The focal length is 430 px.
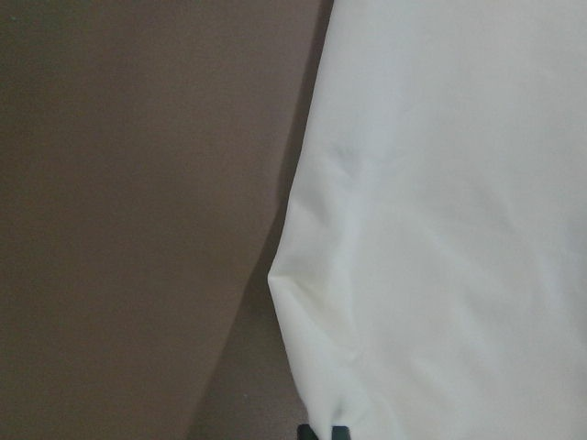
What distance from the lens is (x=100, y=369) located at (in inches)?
7.61

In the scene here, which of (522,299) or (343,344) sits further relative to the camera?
(522,299)

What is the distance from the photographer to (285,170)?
20.8cm

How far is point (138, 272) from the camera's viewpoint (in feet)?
0.65

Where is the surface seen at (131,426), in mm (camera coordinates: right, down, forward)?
(-74, 94, 195)

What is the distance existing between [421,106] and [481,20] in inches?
2.26

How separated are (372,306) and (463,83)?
0.404ft

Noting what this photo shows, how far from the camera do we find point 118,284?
195mm

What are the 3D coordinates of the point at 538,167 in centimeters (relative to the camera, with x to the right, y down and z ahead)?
(12.9, -2.9, 22.5)

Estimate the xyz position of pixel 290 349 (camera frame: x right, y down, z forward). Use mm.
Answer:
(-1, 51, 172)

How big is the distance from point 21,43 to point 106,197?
7.9 cm

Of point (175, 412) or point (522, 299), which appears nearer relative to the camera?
point (175, 412)

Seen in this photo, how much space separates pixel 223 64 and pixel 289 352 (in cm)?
13.6

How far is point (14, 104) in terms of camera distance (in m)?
0.19

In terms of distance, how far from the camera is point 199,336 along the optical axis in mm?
200

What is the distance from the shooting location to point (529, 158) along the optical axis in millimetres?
224

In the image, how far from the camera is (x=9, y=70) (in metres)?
0.19

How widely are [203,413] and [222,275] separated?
0.07 m

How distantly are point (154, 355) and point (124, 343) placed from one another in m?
0.01

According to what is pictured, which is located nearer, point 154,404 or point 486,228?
point 154,404

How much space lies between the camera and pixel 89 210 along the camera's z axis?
194 millimetres
